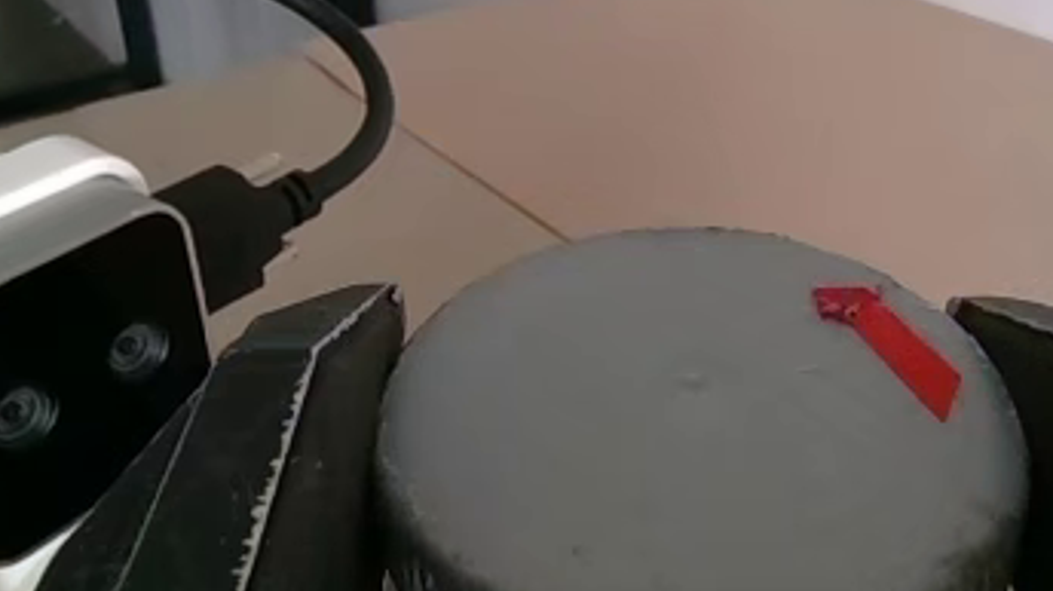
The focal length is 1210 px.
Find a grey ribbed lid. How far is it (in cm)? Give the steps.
Location: (690, 531)
Edge pixels: (384, 489), (1023, 489)
Size in the image = 1023 − 384 = 639 px
True size ≈ 4.2 cm
Distance = focal length × true size ÷ size in the image = 1210 × 4.2 ÷ 639 = 8.0 cm
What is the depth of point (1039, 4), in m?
0.754
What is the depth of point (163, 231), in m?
0.160
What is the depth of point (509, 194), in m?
0.565
